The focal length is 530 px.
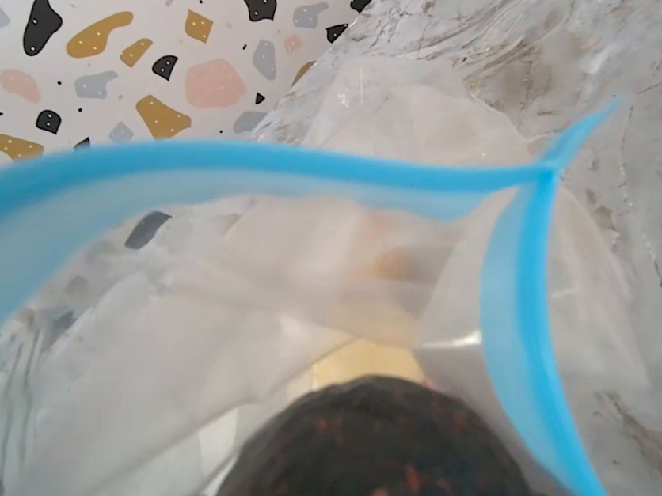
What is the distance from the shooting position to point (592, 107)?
0.951 feet

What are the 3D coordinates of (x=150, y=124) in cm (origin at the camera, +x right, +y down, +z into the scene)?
(-18.7, -12.2, 56.4)

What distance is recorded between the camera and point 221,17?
532 mm

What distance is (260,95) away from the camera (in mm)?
586

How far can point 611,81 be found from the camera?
290 millimetres

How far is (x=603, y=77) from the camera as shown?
295 mm

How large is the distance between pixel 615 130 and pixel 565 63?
0.209ft

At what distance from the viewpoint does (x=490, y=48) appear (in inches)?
14.37

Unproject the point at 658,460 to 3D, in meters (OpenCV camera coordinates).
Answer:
(0.126, 0.076, 0.201)

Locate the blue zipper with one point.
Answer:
(142, 178)

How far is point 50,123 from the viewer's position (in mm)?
533

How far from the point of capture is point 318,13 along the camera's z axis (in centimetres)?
56.1
